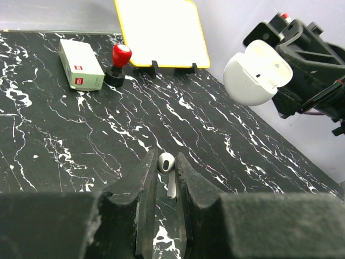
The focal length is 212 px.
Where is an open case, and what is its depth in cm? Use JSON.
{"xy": [257, 72], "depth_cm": 17.3}
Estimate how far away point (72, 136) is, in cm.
30.4
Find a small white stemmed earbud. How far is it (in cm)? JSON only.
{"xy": [165, 163], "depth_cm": 14.0}
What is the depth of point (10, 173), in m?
0.235
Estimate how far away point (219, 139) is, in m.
0.456
